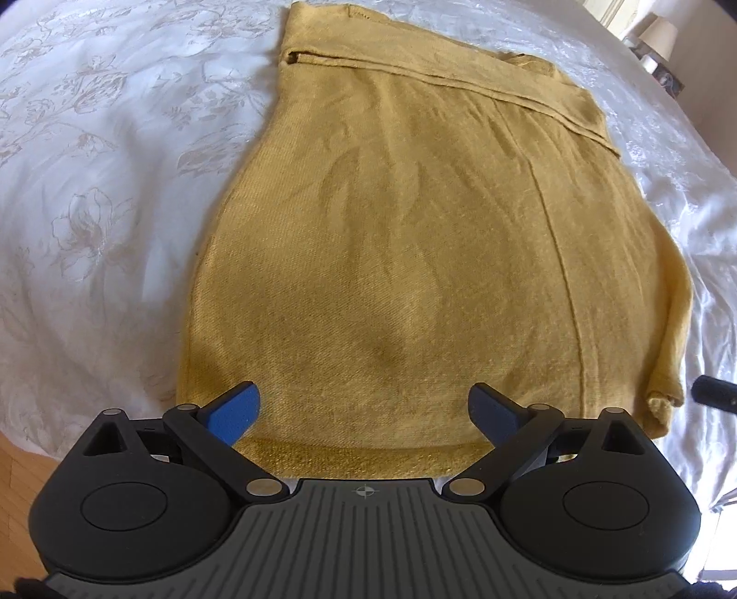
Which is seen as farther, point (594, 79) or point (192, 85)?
point (594, 79)

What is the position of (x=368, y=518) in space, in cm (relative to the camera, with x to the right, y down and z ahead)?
(0.1, 3.7, 5.3)

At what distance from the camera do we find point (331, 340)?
14.9 cm

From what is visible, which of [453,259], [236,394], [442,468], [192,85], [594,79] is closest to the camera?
[236,394]

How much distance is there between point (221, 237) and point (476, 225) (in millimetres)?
137

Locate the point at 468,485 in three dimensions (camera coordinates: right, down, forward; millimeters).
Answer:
(21, 36, 61)

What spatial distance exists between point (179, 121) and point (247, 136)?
0.059 m

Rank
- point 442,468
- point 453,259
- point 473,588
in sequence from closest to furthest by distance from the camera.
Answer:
point 473,588 < point 442,468 < point 453,259

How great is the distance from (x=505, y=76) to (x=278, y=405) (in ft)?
1.277

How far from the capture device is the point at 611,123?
0.348 meters

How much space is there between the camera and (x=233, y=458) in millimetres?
70

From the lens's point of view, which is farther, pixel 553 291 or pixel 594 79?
pixel 594 79

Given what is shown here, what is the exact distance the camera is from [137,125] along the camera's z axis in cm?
17.6

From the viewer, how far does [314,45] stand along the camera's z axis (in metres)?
0.246

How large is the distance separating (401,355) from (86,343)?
0.511 ft

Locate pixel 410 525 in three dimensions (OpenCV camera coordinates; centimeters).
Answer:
(0.8, 3.8, 5.1)

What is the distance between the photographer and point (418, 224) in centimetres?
17.8

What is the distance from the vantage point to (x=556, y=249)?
0.195m

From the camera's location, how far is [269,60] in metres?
0.232

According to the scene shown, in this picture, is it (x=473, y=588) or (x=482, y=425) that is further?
(x=482, y=425)

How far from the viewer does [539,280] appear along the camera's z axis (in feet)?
0.591

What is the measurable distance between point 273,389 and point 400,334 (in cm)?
6.1

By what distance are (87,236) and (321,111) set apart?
0.167 m
